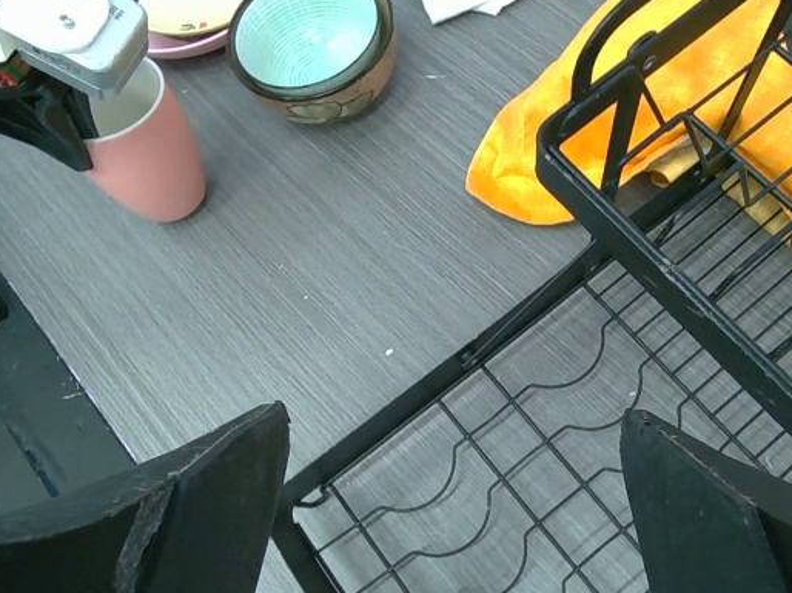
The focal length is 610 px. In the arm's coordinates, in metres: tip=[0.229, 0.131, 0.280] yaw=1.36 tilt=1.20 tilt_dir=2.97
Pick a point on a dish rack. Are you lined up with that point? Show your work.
Dish rack: pixel (461, 542)
Spot straight below the gripper: (497, 500)
Gap right in the image ≈ -0.023 m
Gap up in the image ≈ -0.026 m
Image right, in the arm's axes = (cos(yaw), sin(yaw)) = (cos(1.36), sin(1.36)) = (0.209, 0.978)
Image up, in the arm's axes = (-sin(yaw), cos(yaw)) = (-0.978, 0.209)
Move = gap right × image right + gap up × image up = -0.023 × (0.209, 0.978) + (-0.026) × (-0.978, 0.209) = (0.021, -0.028) m
Goal = tip + move = (0.229, 0.131) + (0.021, -0.028) = (0.250, 0.103) m
Length of the move = √(0.021² + (-0.028)²) = 0.035 m
Lined up (within 0.02 m)? 0.035 ≥ 0.02, so no
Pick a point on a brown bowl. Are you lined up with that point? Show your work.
Brown bowl: pixel (347, 102)
Spot straight below the gripper: (497, 500)
Gap right in the image ≈ -0.106 m
Gap up in the image ≈ 0.286 m
Image right, in the arm's axes = (cos(yaw), sin(yaw)) = (cos(1.36), sin(1.36)) = (0.209, 0.978)
Image up, in the arm's axes = (-sin(yaw), cos(yaw)) = (-0.978, 0.209)
Move = gap right × image right + gap up × image up = -0.106 × (0.209, 0.978) + 0.286 × (-0.978, 0.209) = (-0.302, -0.044) m
Goal = tip + move = (0.229, 0.131) + (-0.302, -0.044) = (-0.073, 0.087) m
Length of the move = √((-0.302)² + (-0.044)²) = 0.305 m
Lined up (within 0.02 m)? 0.305 ≥ 0.02, so no
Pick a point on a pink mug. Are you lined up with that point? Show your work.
Pink mug: pixel (145, 157)
Spot straight below the gripper: (497, 500)
Gap right in the image ≈ -0.232 m
Gap up in the image ≈ 0.220 m
Image right, in the arm's axes = (cos(yaw), sin(yaw)) = (cos(1.36), sin(1.36)) = (0.209, 0.978)
Image up, in the arm's axes = (-sin(yaw), cos(yaw)) = (-0.978, 0.209)
Move = gap right × image right + gap up × image up = -0.232 × (0.209, 0.978) + 0.220 × (-0.978, 0.209) = (-0.264, -0.181) m
Goal = tip + move = (0.229, 0.131) + (-0.264, -0.181) = (-0.035, -0.050) m
Length of the move = √((-0.264)² + (-0.181)²) = 0.320 m
Lined up (within 0.02 m)? 0.320 ≥ 0.02, so no
